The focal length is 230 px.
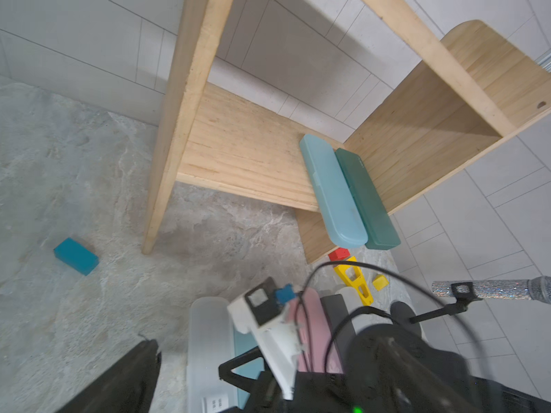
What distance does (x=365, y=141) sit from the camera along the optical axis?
0.493 m

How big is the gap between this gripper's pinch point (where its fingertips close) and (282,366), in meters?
0.126

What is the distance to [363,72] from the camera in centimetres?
56.9

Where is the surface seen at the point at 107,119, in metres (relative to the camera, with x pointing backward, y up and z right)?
(-0.479, 0.169, -0.351)

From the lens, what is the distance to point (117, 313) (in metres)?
0.326

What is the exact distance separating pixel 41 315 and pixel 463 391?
0.438m

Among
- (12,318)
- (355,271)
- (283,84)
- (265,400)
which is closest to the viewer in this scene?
(265,400)

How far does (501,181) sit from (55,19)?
1053 mm

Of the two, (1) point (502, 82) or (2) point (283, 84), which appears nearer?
(1) point (502, 82)

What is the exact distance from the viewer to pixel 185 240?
0.437 metres

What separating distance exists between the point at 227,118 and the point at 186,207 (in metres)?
0.210

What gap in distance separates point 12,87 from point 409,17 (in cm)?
61.9

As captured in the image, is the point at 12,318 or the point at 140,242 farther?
the point at 140,242

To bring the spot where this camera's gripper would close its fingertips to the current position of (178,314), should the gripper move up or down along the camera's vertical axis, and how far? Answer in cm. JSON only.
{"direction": "down", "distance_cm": 11.3}

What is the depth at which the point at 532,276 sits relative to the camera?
59.1 centimetres

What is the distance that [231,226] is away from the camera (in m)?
0.510

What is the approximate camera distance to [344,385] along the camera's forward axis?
195 millimetres

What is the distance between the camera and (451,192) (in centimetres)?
75.1

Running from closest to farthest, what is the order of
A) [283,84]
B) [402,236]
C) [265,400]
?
[265,400] < [283,84] < [402,236]

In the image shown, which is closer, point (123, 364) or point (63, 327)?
point (123, 364)

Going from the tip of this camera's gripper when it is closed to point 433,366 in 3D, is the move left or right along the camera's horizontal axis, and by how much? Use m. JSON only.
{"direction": "right", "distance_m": 0.098}

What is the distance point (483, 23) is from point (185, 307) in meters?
0.610

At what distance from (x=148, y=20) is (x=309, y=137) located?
345mm

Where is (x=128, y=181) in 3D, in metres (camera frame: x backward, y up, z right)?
(-0.435, 0.043, -0.282)

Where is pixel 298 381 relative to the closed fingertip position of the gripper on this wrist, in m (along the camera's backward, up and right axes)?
(-0.110, -0.094, 0.024)

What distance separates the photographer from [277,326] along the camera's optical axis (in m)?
0.214

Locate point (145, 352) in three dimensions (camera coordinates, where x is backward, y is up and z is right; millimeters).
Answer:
(-81, -50, -48)
